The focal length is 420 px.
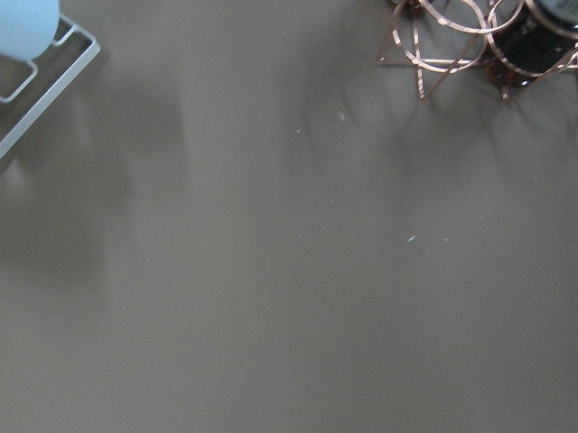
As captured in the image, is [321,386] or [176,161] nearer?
[321,386]

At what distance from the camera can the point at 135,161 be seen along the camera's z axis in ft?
1.288

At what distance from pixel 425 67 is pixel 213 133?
22.5cm

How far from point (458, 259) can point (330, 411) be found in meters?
0.183

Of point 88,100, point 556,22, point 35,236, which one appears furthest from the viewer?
point 88,100

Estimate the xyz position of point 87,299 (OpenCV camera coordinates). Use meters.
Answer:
(-0.177, 0.071, 0.368)

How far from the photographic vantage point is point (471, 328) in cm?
38.7

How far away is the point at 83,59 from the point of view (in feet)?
1.309

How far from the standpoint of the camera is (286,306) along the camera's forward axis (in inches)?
14.94

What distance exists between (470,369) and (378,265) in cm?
12.4

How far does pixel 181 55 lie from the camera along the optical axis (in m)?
0.415

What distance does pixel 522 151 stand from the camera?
0.422 m

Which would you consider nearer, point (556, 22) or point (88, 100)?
point (556, 22)

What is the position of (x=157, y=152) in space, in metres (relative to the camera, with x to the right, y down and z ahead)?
(-0.124, -0.062, 0.395)

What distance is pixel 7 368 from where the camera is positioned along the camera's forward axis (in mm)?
354

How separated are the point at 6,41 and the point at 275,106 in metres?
0.222

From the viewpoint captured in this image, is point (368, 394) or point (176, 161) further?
point (176, 161)

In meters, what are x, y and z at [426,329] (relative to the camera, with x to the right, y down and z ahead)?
(0.126, 0.101, 0.384)

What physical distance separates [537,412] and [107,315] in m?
0.395

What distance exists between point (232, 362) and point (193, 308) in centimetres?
5.8

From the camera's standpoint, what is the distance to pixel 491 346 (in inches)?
15.19

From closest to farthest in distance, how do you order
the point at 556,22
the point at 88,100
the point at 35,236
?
1. the point at 556,22
2. the point at 35,236
3. the point at 88,100

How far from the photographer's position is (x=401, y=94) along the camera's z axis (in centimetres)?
42.4
